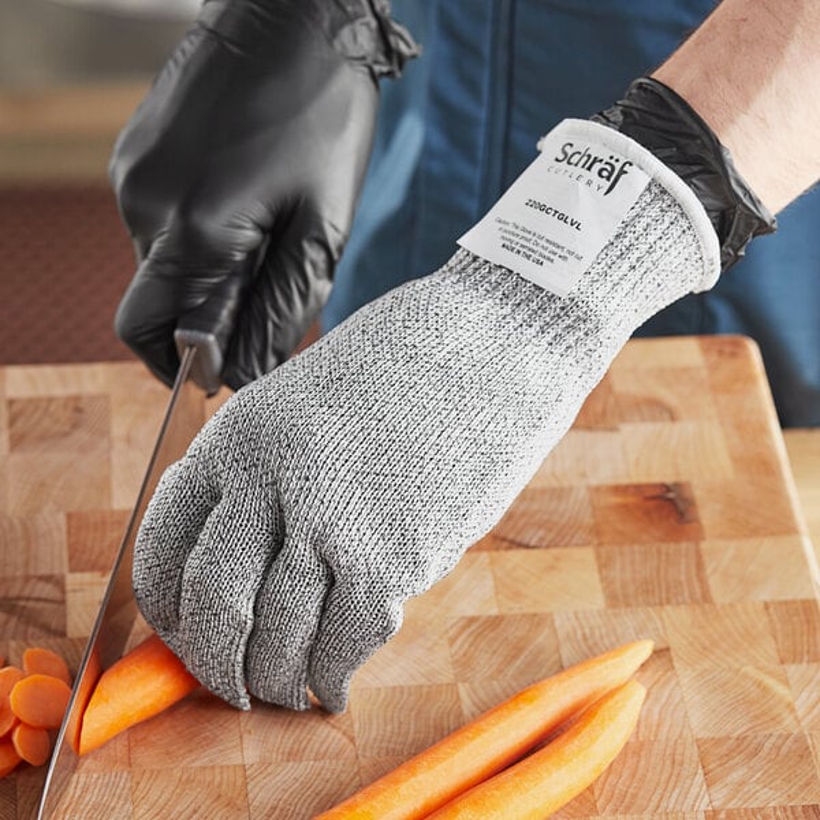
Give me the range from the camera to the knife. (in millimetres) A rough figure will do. By my estimate, the knife is 643 millimetres from the camera.
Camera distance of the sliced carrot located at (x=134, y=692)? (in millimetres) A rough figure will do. The sliced carrot located at (x=134, y=692) appears at a camera distance of 641 millimetres.
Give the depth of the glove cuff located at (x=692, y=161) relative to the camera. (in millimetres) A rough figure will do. The estimated depth of the glove cuff located at (x=692, y=161) from the camera is 628 millimetres.
